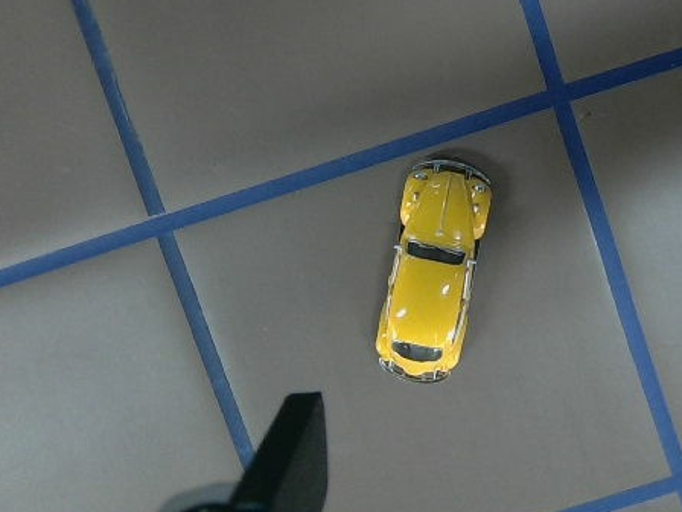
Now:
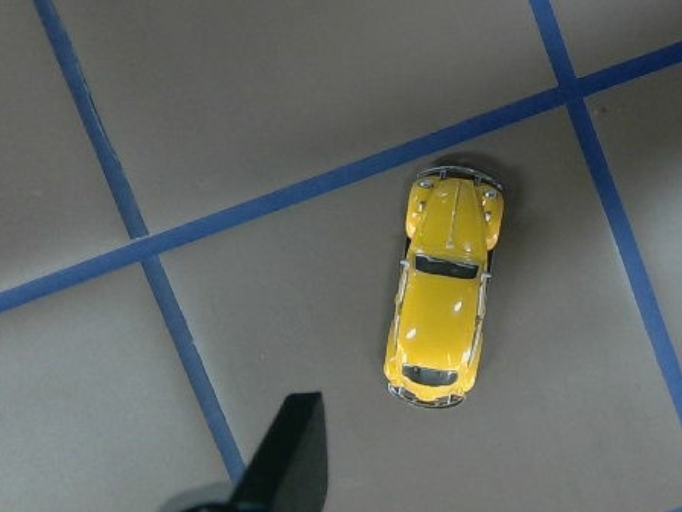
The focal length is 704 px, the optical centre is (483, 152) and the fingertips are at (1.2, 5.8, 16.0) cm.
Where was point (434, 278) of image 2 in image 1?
[424, 262]
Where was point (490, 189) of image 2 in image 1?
[480, 183]
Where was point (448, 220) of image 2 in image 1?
[439, 210]
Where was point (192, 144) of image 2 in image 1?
[208, 131]
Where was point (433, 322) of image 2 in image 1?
[422, 303]
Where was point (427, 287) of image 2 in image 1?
[417, 270]
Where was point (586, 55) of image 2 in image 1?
[574, 62]
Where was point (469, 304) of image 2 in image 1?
[456, 287]
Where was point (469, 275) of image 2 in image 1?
[456, 261]
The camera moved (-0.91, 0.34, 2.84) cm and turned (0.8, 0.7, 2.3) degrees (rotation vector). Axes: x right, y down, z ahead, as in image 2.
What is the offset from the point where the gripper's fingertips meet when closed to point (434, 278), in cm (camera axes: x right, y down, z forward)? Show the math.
In image 1: (424, 262)
Lens distortion: small, but the point shifts too little to triangulate reliably
Estimated depth ≈ 32.8 cm
Right of the camera = (x − centre x) × depth ÷ focal length = (434 − 483) × 32.8 ÷ 704 = -2.3 cm
Down from the camera = (y − centre y) × depth ÷ focal length = (278 − 152) × 32.8 ÷ 704 = 5.9 cm
From the fingertips = (right, down, depth) − fingertips = (-2.3, 5.9, 32.8) − (1.2, 5.8, 16.0) = (-3.5, 0.1, 16.8) cm
If I closed now, would that point be between the fingertips? no
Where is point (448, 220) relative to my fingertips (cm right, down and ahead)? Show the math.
In image 1: (439, 210)
Lens distortion: small
Corrected for the turn = (439, 210) rotated by (-0.8, -0.7, -2.3) degrees = (433, 222)
Shift in x = 433 − 448 = -15 px
Pixels from centre = 433 − 483 = -50 px
Depth = (focal length × move right − pixels from centre × move ahead) ÷ shift = (704 × (-0.91) − (-50) × 2.84) ÷ (-15) = (-640.64 − (-142)) ÷ (-15) = -498.64 ÷ (-15) = 33.2 cm
Right of the camera = (x − centre x) × depth ÷ focal length = (448 − 483) × 33.2 ÷ 704 = -1.7 cm
Down from the camera = (y − centre y) × depth ÷ focal length = (220 − 152) × 33.2 ÷ 704 = 3.2 cm
From the fingertips = (right, down, depth) − fingertips = (-1.7, 3.2, 33.2) − (1.2, 5.8, 16.0) = (-2.9, -2.6, 17.2) cm
If I closed now, would that point be between the fingertips? no
